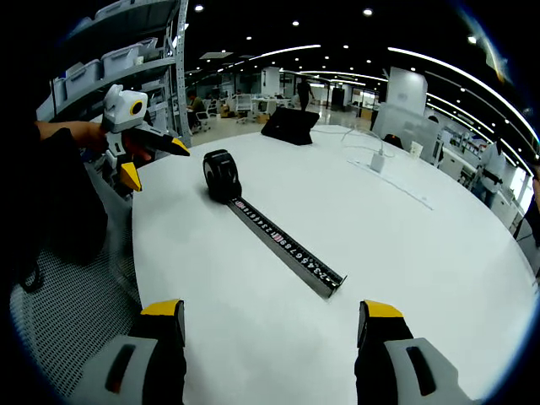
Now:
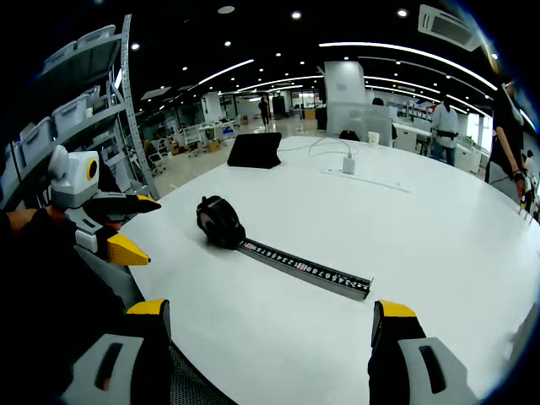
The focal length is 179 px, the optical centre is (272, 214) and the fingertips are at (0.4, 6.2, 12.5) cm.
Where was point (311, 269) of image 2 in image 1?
[285, 243]
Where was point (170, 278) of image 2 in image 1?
[160, 214]
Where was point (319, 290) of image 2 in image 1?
[285, 269]
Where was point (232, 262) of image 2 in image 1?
[218, 215]
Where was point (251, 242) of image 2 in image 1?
[243, 201]
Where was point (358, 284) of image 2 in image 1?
[327, 277]
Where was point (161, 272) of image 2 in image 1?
[155, 207]
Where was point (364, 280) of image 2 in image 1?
[337, 276]
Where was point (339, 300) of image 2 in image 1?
[302, 287]
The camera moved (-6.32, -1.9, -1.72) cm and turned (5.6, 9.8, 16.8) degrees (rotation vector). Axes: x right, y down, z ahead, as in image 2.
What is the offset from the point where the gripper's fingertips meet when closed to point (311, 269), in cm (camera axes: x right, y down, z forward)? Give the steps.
In image 1: (285, 243)
Lens distortion: small
Without the rotation = (285, 243) rotated by (-5.6, -9.8, -16.8) degrees = (265, 260)
Parallax in x = 265 - 311 = -46 px
Pixels from centre = 265 - 272 = -7 px
Depth = (focal length * move right - pixels from centre * move ahead) / parallax = (179 * (-6.32) - (-7) * (-1.72)) / (-46) = (-1131.28 - 12.04) / (-46) = -1143.32 / (-46) = 24.9 cm
Right of the camera ~ 5.7 cm
Down from the camera ~ 8.0 cm
Offset = (right, down, depth) - fingertips = (5.7, 8.0, 24.9) - (0.4, 6.2, 12.5) = (5.3, 1.8, 12.4) cm
Between the fingers? no
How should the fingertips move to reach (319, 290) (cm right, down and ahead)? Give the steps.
In image 1: (285, 269)
Lens distortion: too large to triangulate
Depth by eye ~ 22.2 cm
Right of the camera ~ 6.4 cm
Down from the camera ~ 10.4 cm
Offset = (right, down, depth) - fingertips = (6.4, 10.4, 22.2) - (0.4, 6.2, 12.5) = (6.0, 4.2, 9.7) cm
Between the fingers? no
